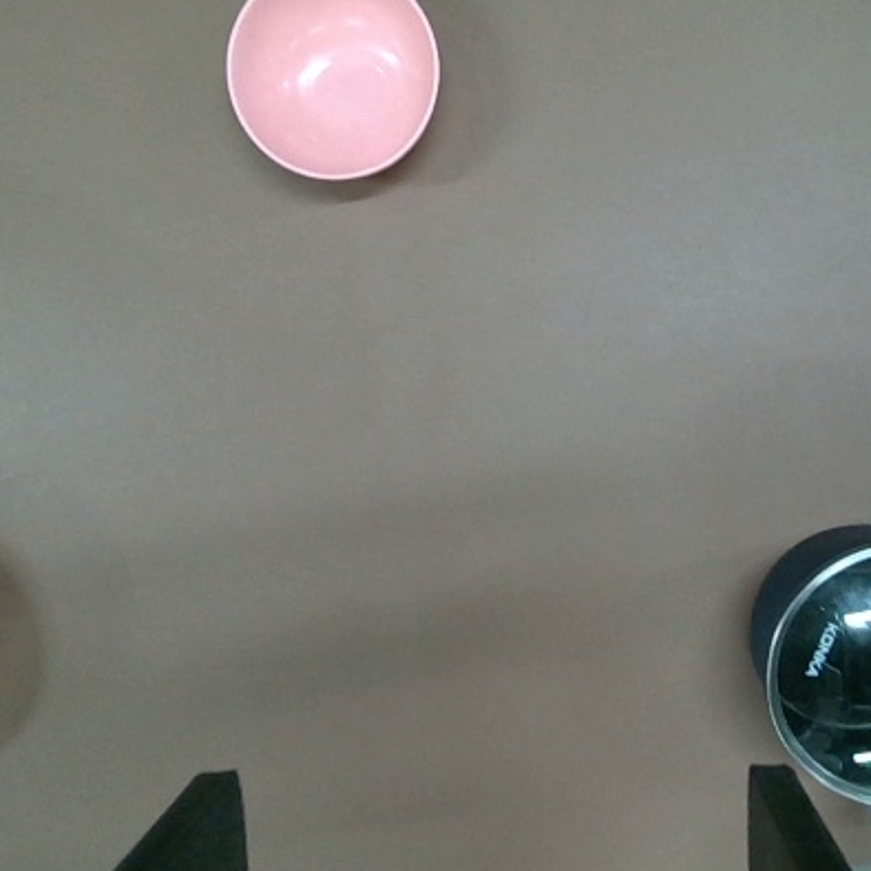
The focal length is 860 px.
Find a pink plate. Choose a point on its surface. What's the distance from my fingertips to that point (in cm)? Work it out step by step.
Where the fingertips would meet: pixel (497, 783), depth ≈ 16.4 cm
Pink plate: pixel (334, 58), depth ≈ 57.3 cm
Forward = object depth − fingertip depth = 57.3 − 16.4 = 40.9 cm
Right of the fingertips ≈ -13.7 cm
Down from the fingertips ≈ -33.9 cm
Distance = √(forward² + right² + down²) = √(40.9² + (-13.7)² + (-33.9)²) = 54.9 cm
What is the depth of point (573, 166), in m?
0.587
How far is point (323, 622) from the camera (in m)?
0.632
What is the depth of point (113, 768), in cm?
65.4
